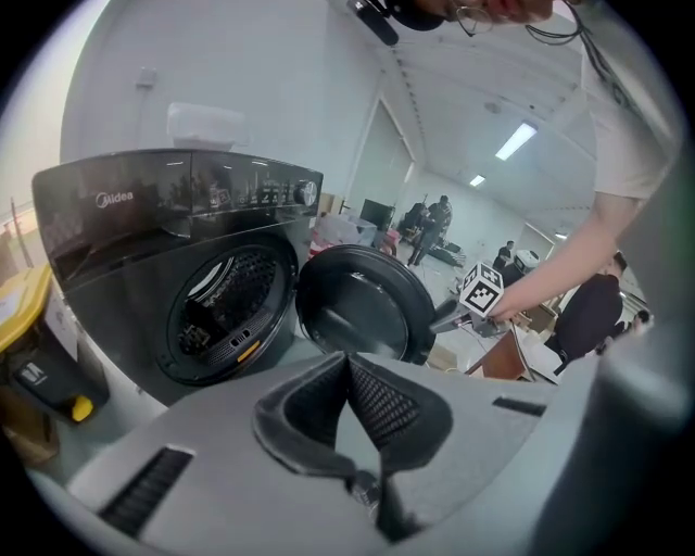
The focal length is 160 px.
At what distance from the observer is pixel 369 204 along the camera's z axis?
7.801 ft

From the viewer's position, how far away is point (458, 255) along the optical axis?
5.04 meters

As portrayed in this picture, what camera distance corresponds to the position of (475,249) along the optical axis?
15.520 feet

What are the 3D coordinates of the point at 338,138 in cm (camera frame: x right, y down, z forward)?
(-7.5, -135.8, 136.4)

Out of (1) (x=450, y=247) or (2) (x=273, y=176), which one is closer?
(2) (x=273, y=176)

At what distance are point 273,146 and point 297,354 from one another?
1354 millimetres

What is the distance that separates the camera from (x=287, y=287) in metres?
0.55

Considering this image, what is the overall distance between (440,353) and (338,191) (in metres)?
2.05

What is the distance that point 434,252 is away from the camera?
5.37 m

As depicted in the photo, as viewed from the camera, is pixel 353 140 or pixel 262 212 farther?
pixel 353 140

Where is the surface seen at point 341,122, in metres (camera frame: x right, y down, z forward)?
(-0.042, -1.487, 1.261)

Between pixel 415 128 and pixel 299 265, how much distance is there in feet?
13.52

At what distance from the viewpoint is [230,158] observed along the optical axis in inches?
7.35

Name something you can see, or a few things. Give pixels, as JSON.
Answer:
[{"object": "yellow-lidded bin", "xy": [22, 326]}, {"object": "washer", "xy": [163, 250]}, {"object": "white box", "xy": [205, 122]}, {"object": "drum", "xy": [224, 310]}]

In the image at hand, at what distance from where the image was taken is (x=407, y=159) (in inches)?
153.30

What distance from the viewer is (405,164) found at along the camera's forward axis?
395.3cm

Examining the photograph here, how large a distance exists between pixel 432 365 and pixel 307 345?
1004mm
